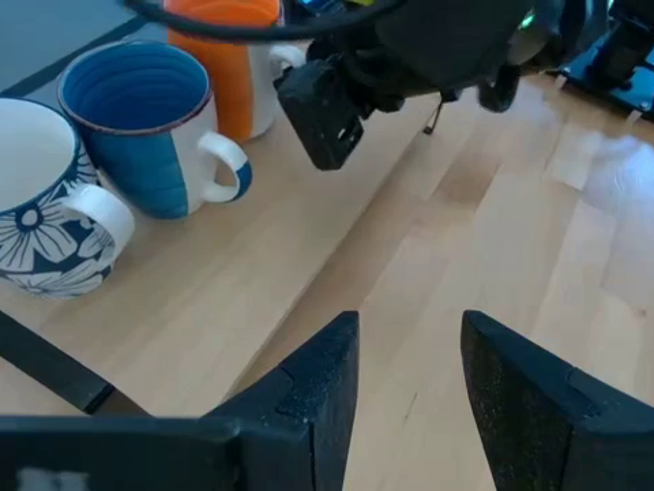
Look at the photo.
<question>Project the centers of the white flowered mug @ (26, 217) and the orange mug @ (244, 66) onto the image's horizontal axis. Which end of the resulting interval, left or right, comes from the white flowered mug @ (26, 217)?</question>
<answer>left</answer>
<question>If a visual-servo error is the blue mug @ (135, 94)'s pixel position minus the orange mug @ (244, 66)'s, does the x part of that error point left or right?</question>
<answer>left</answer>
